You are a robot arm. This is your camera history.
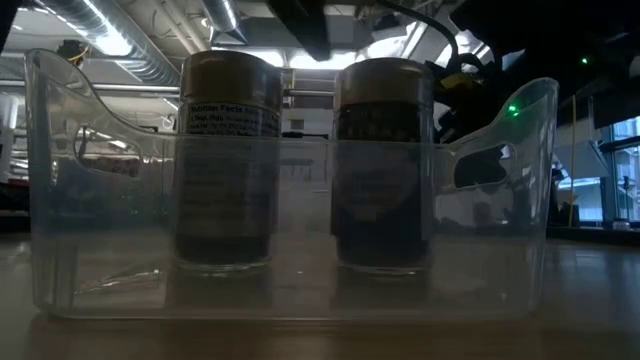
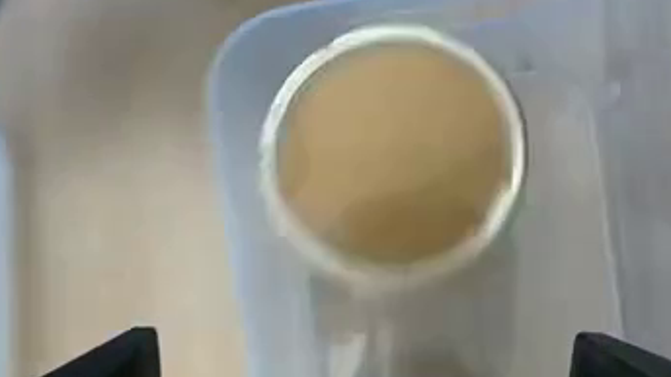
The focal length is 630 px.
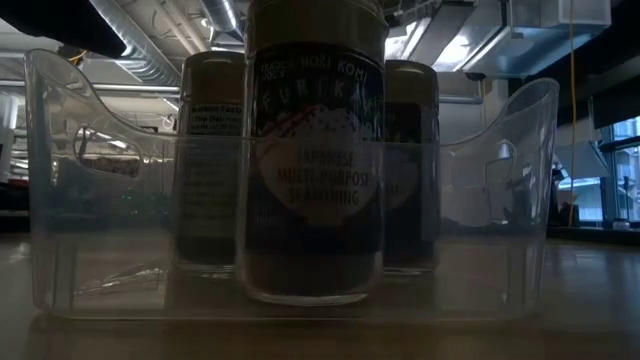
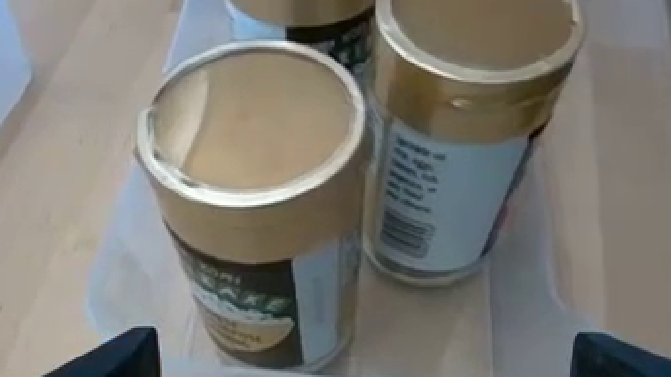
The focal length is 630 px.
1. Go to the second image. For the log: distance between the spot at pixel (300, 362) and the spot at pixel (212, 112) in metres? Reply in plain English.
The straight-line distance between the spot at pixel (300, 362) and the spot at pixel (212, 112) is 0.106 metres.
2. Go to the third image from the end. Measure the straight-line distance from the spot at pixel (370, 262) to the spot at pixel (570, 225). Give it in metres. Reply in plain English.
Measured in 3D, the distance from the spot at pixel (370, 262) to the spot at pixel (570, 225) is 0.138 metres.
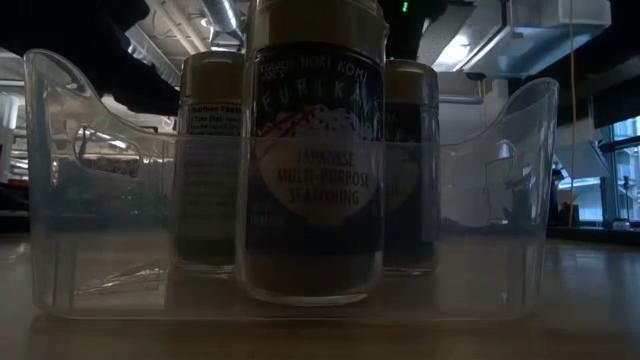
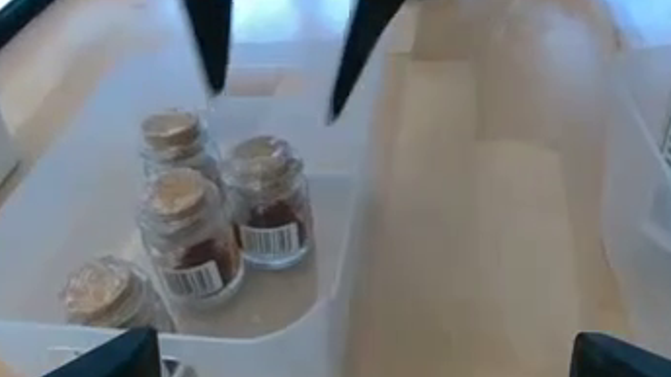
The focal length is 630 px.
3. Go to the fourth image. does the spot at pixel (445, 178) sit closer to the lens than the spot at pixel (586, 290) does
Yep.
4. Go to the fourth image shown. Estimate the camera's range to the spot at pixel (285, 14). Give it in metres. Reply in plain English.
The depth of the spot at pixel (285, 14) is 0.213 metres.
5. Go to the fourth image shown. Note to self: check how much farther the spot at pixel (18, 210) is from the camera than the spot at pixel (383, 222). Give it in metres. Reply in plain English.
With the spot at pixel (383, 222) set to zero depth, the spot at pixel (18, 210) sits at 0.054 metres.
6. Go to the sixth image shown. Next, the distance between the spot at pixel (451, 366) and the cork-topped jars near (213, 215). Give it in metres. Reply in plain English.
The cork-topped jars near (213, 215) lies at a distance from the spot at pixel (451, 366) of about 0.122 metres.
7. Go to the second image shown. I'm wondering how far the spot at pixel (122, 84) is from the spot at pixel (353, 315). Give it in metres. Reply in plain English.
The vector from the spot at pixel (353, 315) to the spot at pixel (122, 84) has a length of 0.133 metres.
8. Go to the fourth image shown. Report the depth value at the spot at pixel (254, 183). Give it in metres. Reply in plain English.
From the lens, the spot at pixel (254, 183) is about 0.148 metres away.
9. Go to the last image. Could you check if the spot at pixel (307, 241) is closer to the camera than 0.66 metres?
Yep.
